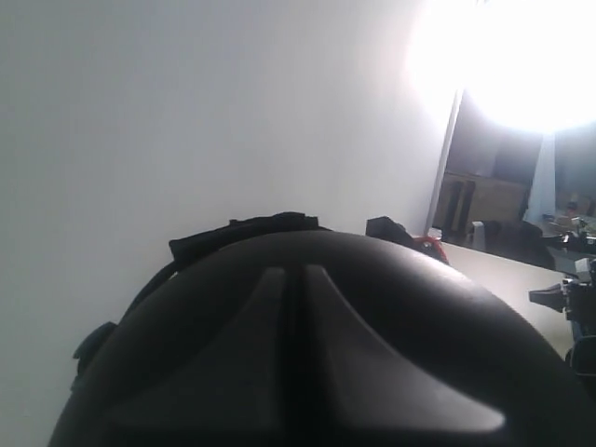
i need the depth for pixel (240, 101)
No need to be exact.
24 in
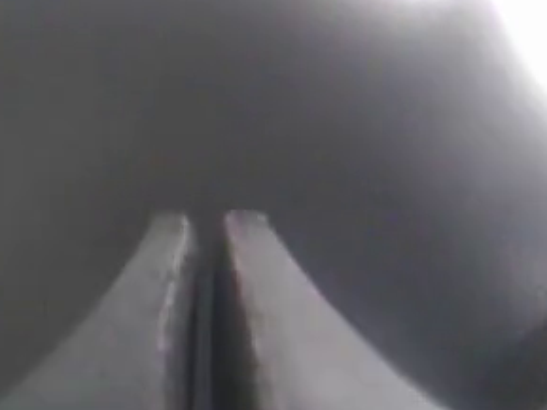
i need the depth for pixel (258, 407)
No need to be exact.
3 in
